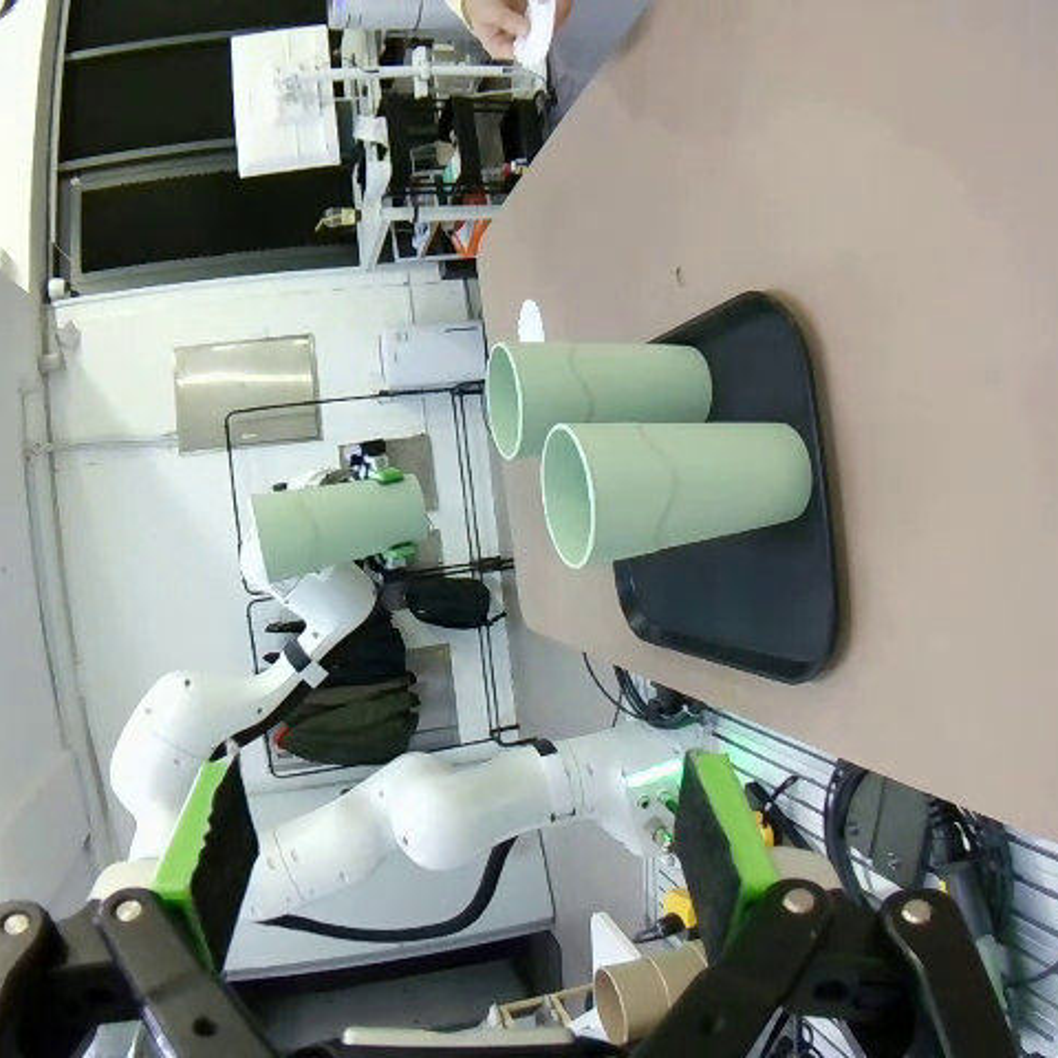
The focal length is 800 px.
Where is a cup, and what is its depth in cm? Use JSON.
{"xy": [549, 384], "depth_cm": 53.6}
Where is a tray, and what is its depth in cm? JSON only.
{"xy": [750, 600], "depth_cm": 56.8}
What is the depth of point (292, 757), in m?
4.129
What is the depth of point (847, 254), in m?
0.401
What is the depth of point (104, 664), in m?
4.019
